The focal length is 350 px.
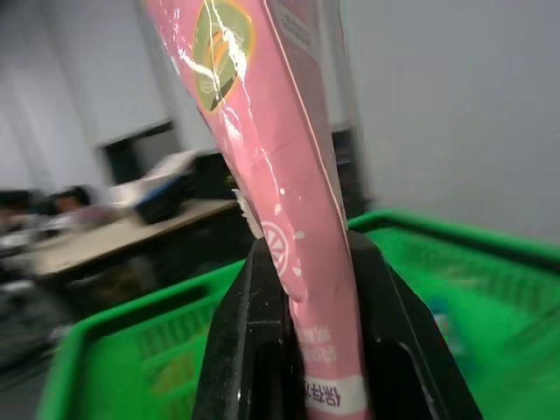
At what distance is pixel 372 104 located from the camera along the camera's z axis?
2.751ft

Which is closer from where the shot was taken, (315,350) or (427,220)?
(315,350)

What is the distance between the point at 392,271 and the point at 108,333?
0.36 metres

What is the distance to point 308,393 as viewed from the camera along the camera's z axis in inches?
2.37

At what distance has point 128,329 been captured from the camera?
359 millimetres

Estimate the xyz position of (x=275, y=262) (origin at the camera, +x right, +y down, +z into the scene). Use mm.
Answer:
(-1, 9, 63)

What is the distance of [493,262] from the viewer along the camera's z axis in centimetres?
31.5

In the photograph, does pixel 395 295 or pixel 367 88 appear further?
pixel 367 88

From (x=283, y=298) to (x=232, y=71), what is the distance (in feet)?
0.14

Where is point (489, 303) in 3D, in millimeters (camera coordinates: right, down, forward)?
(197, 85, 317)

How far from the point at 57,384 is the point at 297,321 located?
30.4cm

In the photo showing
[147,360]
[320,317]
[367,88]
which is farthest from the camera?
[367,88]

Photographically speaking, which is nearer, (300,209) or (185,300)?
(300,209)

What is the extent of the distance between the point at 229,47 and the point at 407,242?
1.266 feet

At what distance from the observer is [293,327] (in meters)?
0.06

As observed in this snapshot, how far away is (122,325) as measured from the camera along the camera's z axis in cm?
35.8

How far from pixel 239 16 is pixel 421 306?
0.06 m

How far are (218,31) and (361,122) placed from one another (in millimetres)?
881

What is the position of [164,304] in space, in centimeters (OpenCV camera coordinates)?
(-12.6, 10.0, 37.6)

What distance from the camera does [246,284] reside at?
0.225 feet

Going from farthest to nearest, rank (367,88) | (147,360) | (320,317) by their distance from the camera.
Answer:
(367,88)
(147,360)
(320,317)

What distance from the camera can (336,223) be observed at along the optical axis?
0.195ft

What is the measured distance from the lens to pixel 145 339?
35.8 centimetres
